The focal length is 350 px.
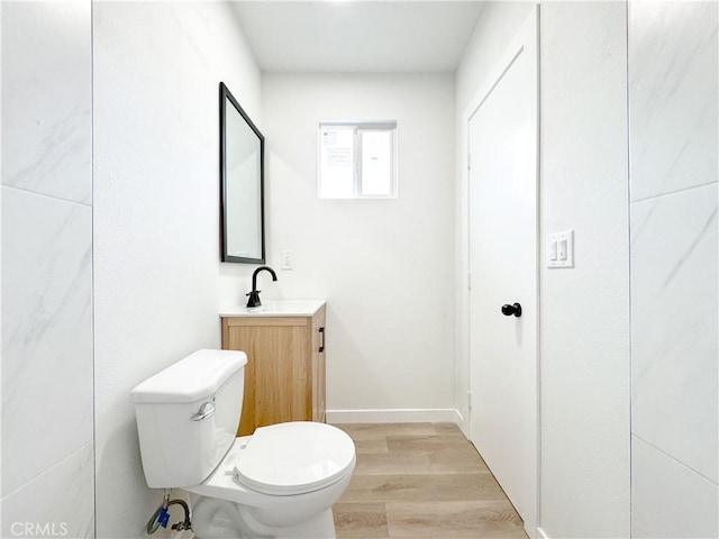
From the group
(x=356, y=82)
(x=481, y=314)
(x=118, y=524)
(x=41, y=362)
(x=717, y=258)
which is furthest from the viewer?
(x=356, y=82)

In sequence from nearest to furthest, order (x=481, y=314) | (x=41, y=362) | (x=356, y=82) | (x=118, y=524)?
1. (x=41, y=362)
2. (x=118, y=524)
3. (x=481, y=314)
4. (x=356, y=82)

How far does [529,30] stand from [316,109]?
1519 mm

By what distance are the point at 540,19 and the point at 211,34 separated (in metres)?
1.46

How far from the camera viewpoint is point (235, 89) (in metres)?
2.01

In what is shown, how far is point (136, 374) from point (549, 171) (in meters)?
1.59

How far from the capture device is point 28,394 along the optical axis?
68cm

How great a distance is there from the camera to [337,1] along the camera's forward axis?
188 centimetres

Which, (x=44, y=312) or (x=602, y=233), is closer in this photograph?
(x=44, y=312)

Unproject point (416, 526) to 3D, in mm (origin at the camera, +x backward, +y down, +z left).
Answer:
(-1483, 1103, -244)

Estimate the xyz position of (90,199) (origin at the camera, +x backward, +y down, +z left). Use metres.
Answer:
(-0.88, -0.18, 0.68)

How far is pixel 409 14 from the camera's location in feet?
6.44

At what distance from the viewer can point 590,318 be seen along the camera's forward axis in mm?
1058

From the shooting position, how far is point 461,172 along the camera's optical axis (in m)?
2.39

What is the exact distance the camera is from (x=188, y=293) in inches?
56.0

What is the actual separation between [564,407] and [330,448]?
0.82 metres

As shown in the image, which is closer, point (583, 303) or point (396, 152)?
point (583, 303)

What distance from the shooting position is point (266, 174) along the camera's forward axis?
8.21ft

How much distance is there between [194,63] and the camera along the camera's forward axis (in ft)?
4.89

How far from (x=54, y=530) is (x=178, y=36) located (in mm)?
1594

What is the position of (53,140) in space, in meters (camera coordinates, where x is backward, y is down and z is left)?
(-0.74, -0.28, 0.66)

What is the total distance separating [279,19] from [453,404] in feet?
9.04

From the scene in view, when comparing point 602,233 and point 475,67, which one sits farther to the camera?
point 475,67
